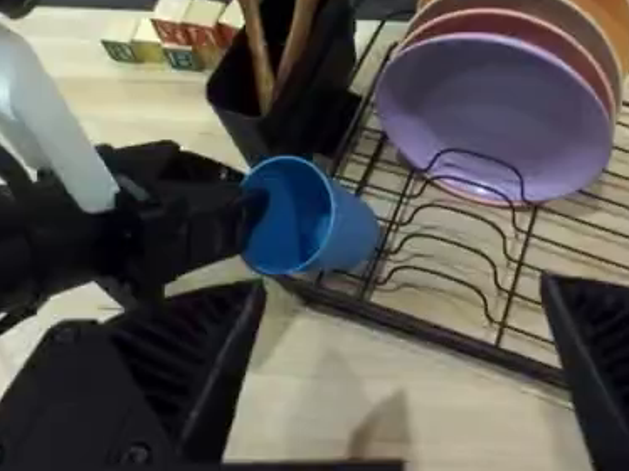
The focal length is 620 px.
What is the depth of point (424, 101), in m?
0.475
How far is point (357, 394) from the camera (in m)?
0.463
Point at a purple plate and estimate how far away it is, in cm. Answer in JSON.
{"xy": [493, 115], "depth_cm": 46.4}
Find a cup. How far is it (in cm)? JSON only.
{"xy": [325, 246], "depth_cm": 38.7}
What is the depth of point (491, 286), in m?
0.498
